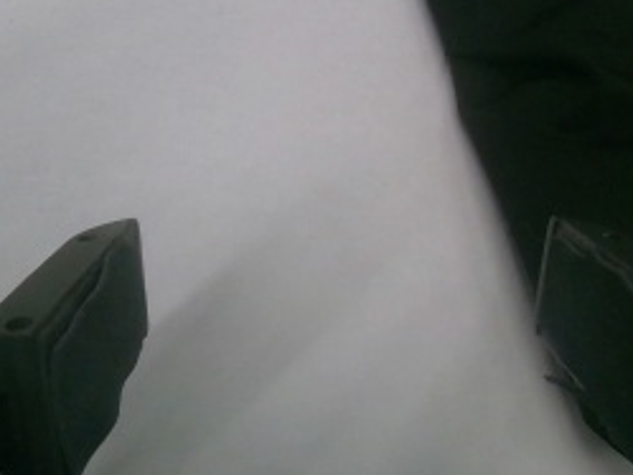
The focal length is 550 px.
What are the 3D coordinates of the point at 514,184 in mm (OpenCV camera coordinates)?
(63, -17, 180)

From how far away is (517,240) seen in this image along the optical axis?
175 mm

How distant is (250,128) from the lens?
0.536ft

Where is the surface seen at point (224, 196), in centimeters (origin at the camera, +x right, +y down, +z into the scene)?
(-2.6, -1.1, 15.3)

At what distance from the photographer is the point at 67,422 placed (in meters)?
0.07

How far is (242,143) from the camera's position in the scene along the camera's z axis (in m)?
0.16

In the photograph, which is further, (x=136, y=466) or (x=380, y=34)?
(x=380, y=34)

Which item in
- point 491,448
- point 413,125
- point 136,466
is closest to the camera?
point 136,466

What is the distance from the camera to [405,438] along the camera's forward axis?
143 mm

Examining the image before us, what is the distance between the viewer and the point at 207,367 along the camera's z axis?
13.5 cm

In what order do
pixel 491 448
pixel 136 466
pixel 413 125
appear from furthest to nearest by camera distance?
1. pixel 413 125
2. pixel 491 448
3. pixel 136 466

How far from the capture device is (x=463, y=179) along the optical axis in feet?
0.59

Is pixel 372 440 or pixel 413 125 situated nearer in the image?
pixel 372 440

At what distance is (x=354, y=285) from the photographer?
0.15 meters

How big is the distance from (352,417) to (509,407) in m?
0.05

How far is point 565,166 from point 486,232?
0.04 meters

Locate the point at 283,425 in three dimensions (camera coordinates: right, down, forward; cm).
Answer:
(-0.8, 4.6, 13.5)

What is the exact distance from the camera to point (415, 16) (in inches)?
7.97

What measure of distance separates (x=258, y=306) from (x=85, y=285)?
0.233ft

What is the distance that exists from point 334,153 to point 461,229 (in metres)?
0.04

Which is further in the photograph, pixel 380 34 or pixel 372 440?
pixel 380 34

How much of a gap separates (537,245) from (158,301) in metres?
0.11

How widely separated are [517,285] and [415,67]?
0.08 metres
